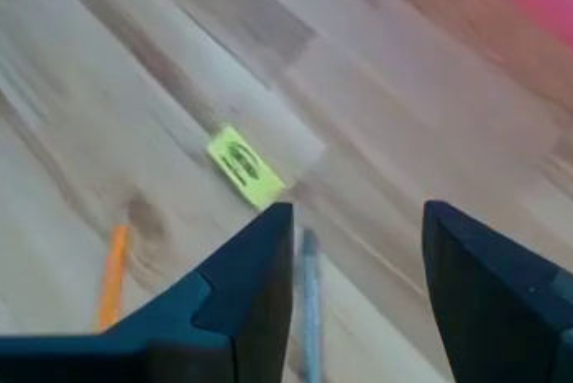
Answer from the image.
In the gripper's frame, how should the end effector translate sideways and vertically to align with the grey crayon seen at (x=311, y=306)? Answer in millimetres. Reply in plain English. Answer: The in-plane displacement from the gripper axis to the grey crayon seen at (x=311, y=306) amounts to 11 millimetres to the left and 129 millimetres down.
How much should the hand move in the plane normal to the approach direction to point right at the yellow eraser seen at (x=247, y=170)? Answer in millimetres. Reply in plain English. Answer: The alignment correction needed for the yellow eraser seen at (x=247, y=170) in the tool frame is 48 millimetres to the left and 71 millimetres down.
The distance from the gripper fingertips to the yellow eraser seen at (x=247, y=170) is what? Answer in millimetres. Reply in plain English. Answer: The straight-line distance between the gripper tips and the yellow eraser seen at (x=247, y=170) is 201 millimetres.
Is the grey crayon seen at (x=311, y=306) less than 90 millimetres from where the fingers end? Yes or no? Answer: no
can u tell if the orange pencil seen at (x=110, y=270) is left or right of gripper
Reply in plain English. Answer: The side of the gripper that the orange pencil seen at (x=110, y=270) is on is the left.
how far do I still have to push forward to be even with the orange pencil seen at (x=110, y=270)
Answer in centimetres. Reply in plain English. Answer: For the fingertips to be even with the orange pencil seen at (x=110, y=270), the arm must advance 18.0 centimetres.
